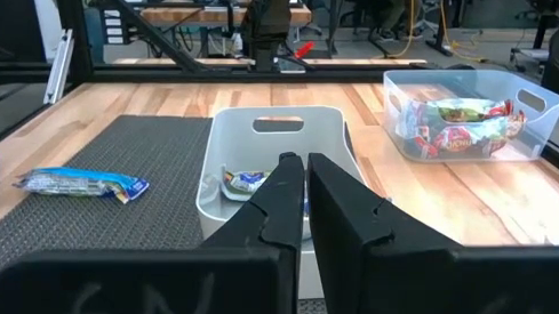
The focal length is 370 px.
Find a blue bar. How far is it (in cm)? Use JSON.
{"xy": [80, 182], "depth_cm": 38.3}
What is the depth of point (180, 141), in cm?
51.5
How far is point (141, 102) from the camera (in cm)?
66.0
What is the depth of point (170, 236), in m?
0.338
